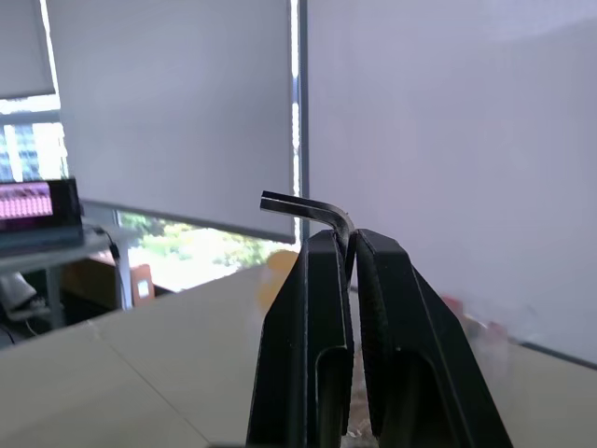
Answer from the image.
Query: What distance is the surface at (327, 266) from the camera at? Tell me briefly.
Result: Roughly 7.6 centimetres.
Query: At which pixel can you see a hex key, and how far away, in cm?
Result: (304, 206), 10.2 centimetres
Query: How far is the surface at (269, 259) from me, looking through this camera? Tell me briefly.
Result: It's roughly 57.7 centimetres from the lens.
